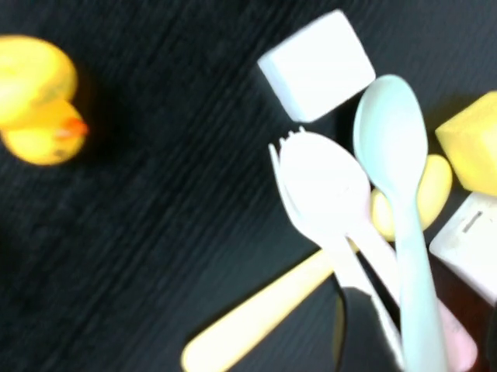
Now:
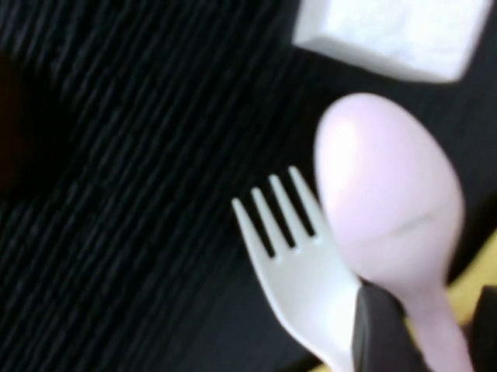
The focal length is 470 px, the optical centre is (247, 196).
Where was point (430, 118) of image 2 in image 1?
[338, 123]
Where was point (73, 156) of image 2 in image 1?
[133, 131]
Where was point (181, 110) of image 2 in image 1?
[197, 108]
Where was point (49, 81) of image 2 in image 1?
[124, 87]
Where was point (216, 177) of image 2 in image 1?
[215, 150]
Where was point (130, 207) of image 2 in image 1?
[163, 164]
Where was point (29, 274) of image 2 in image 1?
[97, 202]
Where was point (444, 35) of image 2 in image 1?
[339, 74]
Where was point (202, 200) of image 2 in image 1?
[205, 163]
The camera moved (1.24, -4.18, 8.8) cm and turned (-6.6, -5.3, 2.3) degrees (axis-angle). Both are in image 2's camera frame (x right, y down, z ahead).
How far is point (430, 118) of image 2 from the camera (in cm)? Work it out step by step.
In image 1: (338, 123)
Lens distortion: small
With the camera's turn undone = (338, 123) rotated by (6.6, 5.3, -2.3) degrees = (383, 59)
Parallax in y = 59 − 118 = -59 px
Pixels from centre = 59 − 196 = -137 px
Depth = (focal length × move down − pixels from centre × move ahead) ÷ parallax = (470 × (-4.18) − (-137) × 8.8) ÷ (-59) = (-1964.6 − (-1205.6)) ÷ (-59) = -759 ÷ (-59) = 12.9 cm
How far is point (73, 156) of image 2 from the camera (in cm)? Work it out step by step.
In image 1: (133, 131)
Lens distortion: small
With the camera's turn undone = (133, 131) rotated by (6.6, 5.3, -2.3) degrees = (173, 80)
Parallax in x = 173 − 73 = 100 px
Pixels from centre = 173 − 247 = -74 px
Depth = (focal length × move right − pixels from centre × move ahead) ÷ parallax = (470 × 1.24 − (-74) × 8.8) ÷ 100 = (582.8 − (-651.2)) ÷ 100 = 1234 ÷ 100 = 12.3 cm
